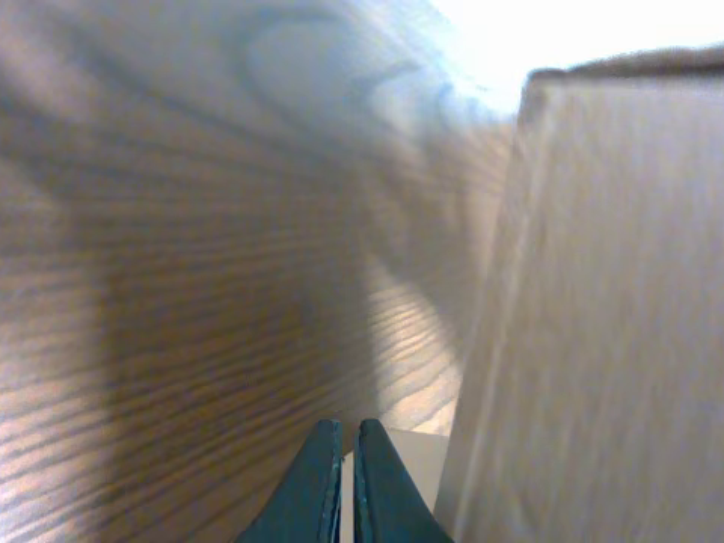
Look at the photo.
(1) Range to the point at (x=58, y=101) in mm? Just the number.
Solution: 141
(2) dist the point at (x=12, y=447) to the point at (x=58, y=101) in mm? Just the number.
Solution: 99
(3) the depth at the point at (x=82, y=255) in mm? Just the number.
Solution: 146
(4) As seen in the photo, which lies farther from the camera: the point at (x=12, y=447) or the point at (x=174, y=451)?
Solution: point at (x=174, y=451)
(5) How far is the point at (x=174, y=451) to the point at (x=151, y=519) in mm? Just the number.
Solution: 23
(6) How much distance separates the camera from the point at (x=58, y=415) in mm? Just the number.
Solution: 138
(7) From this vantage point, how far off is the point at (x=82, y=306) in mm? Just the number.
Solution: 145
